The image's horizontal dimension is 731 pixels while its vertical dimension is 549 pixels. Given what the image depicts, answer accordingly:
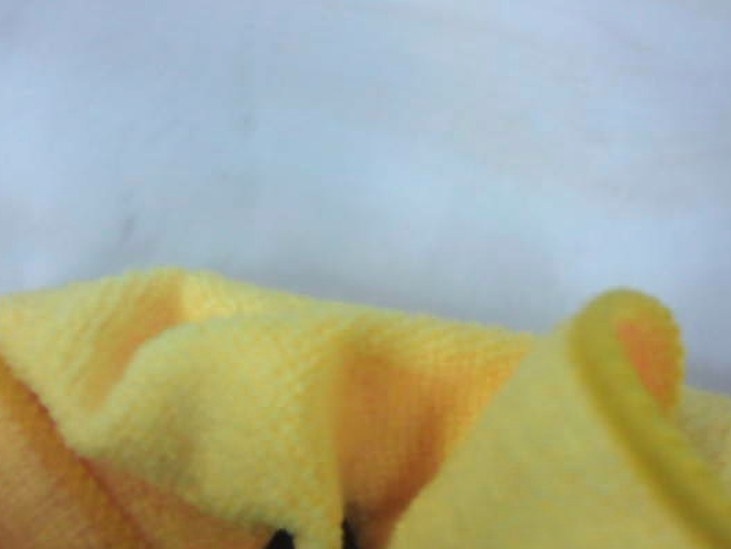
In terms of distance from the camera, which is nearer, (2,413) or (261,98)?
(2,413)

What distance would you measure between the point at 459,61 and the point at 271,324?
0.088m

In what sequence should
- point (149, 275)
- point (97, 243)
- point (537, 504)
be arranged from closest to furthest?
point (537, 504), point (149, 275), point (97, 243)

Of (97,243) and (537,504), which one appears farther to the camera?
(97,243)

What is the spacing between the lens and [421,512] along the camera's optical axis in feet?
0.306

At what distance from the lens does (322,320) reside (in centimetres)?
9.9

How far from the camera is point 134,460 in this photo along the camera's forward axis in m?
0.094

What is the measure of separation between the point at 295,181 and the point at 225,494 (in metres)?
0.071

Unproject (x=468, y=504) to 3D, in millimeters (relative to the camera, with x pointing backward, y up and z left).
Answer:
(-89, -33, -15)

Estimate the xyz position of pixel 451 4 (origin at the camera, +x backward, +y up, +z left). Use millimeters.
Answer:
(-158, 68, -22)

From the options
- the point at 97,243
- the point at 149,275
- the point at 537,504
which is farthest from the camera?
the point at 97,243

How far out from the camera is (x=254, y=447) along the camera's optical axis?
8.9cm

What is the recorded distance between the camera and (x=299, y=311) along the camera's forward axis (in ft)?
0.336

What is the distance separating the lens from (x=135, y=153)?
14.1cm

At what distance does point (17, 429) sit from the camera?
0.101 metres

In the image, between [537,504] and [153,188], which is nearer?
[537,504]

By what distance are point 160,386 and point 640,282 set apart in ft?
0.312

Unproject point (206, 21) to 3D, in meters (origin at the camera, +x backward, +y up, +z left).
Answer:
(-0.155, 0.062, 0.039)

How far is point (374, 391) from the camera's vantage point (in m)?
0.101

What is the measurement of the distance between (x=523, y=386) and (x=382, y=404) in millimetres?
23

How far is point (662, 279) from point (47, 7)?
0.518ft

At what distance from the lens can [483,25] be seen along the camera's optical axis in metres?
0.155

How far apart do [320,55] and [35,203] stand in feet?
0.237
